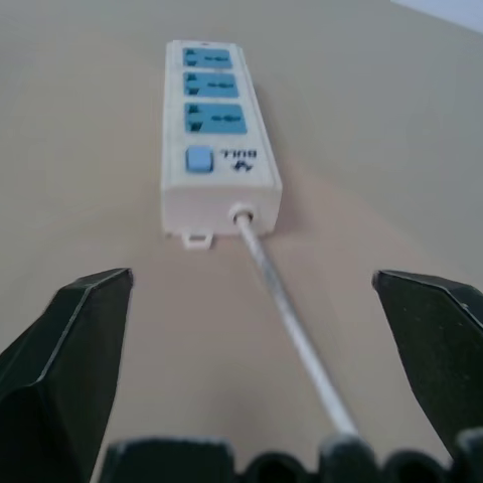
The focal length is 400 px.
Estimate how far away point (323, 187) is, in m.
0.255
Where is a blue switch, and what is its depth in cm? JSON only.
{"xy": [199, 155], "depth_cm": 19.6}
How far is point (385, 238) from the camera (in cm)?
23.1
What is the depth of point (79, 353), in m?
0.068
